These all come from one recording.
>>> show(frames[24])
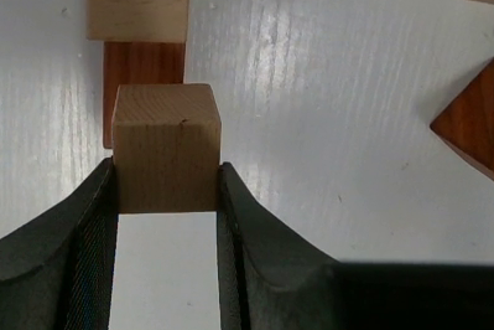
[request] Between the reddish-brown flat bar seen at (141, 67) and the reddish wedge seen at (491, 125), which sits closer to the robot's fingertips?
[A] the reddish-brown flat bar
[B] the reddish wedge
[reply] [A]
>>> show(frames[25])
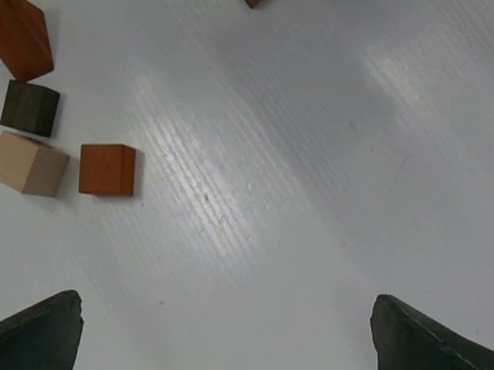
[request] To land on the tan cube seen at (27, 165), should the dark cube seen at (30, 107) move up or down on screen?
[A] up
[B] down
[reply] [B]
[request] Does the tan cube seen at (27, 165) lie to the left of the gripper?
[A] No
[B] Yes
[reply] [B]
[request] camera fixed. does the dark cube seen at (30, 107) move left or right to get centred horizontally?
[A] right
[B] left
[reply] [A]
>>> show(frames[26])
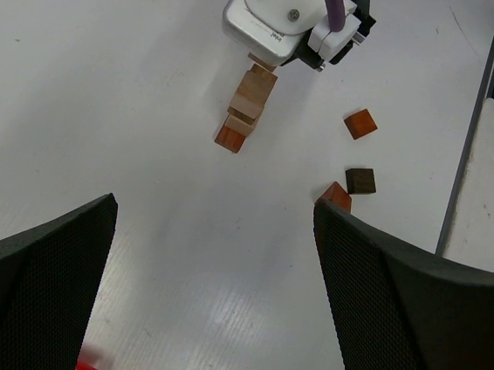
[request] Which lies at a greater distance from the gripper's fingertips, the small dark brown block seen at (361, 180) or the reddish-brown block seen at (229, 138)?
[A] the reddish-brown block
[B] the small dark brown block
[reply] [B]
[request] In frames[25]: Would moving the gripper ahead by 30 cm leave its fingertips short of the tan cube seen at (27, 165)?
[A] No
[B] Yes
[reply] [A]
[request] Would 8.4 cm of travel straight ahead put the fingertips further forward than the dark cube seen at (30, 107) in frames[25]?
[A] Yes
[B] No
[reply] [B]
